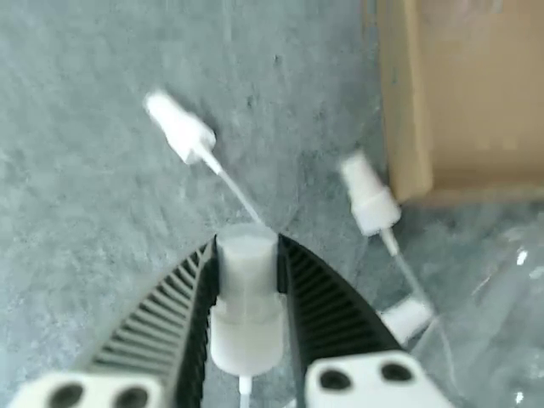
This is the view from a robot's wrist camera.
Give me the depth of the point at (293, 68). 26.6 centimeters
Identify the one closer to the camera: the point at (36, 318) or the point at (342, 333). The point at (342, 333)
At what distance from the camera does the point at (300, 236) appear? 24.3 centimeters
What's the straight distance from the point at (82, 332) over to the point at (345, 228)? 17.9 centimeters
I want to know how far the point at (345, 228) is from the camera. 24.3 centimeters
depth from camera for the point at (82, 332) 24.2 centimeters
